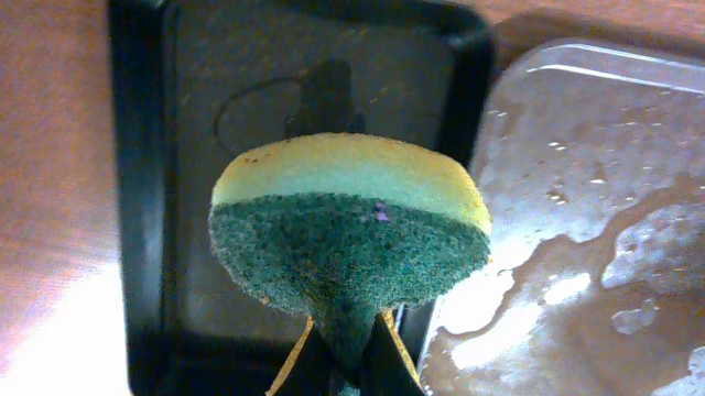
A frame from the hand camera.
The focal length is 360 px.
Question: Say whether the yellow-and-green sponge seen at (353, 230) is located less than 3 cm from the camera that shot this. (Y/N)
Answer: N

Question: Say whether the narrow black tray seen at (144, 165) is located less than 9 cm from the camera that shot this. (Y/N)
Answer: N

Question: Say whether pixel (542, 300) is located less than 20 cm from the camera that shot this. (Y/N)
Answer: N

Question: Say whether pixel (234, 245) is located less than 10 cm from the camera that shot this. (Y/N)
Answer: Y

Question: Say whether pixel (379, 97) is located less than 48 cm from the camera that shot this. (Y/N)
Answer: Y

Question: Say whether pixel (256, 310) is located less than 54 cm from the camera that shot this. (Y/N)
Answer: Y

